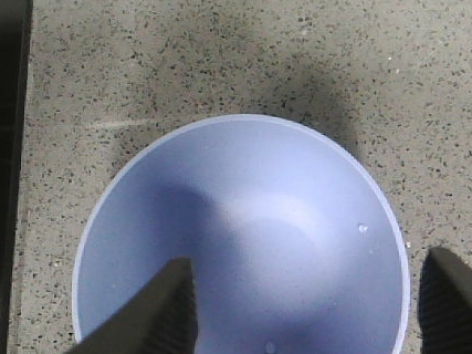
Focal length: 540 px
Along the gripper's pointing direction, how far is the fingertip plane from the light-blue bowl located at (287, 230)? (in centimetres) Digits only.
16.3
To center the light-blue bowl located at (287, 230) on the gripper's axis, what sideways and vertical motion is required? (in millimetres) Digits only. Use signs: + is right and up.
-11, -76
